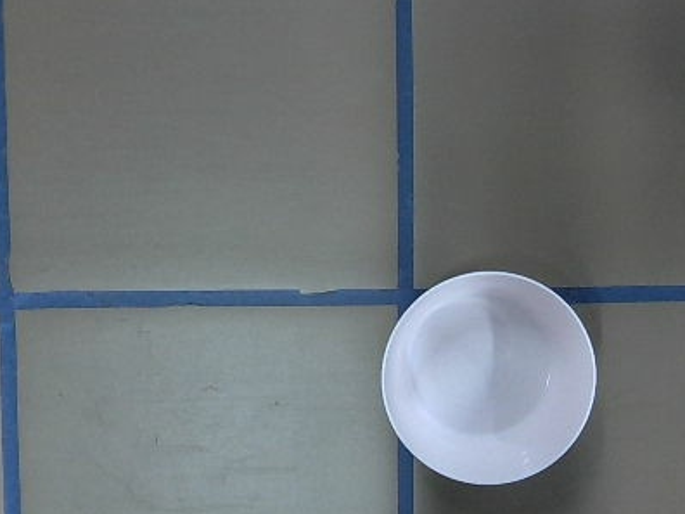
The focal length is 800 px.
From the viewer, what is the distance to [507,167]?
1.554 ft

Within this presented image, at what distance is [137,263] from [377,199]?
14.8 centimetres

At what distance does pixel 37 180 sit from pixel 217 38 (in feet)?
0.444

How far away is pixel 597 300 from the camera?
473 millimetres

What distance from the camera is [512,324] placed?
1.538ft

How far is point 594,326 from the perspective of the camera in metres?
0.474

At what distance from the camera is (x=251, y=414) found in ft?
1.602

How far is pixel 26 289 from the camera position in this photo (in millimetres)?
493

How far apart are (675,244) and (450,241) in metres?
0.136

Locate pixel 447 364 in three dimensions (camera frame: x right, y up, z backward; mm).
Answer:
(63, -65, -478)

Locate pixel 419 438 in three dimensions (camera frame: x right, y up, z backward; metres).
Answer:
(0.044, -0.104, -0.454)

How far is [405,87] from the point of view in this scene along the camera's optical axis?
1.560 ft

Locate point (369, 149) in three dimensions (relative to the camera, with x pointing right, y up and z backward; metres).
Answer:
(0.016, 0.064, -0.478)

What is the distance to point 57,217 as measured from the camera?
1.609 ft

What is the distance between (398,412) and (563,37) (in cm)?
24.0

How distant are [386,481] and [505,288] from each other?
14.1 cm

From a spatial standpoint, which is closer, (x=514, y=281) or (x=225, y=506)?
(x=514, y=281)

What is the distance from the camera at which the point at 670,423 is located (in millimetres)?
474

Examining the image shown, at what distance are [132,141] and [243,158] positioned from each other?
0.215ft

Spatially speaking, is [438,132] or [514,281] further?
[438,132]

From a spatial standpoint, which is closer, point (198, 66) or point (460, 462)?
point (460, 462)
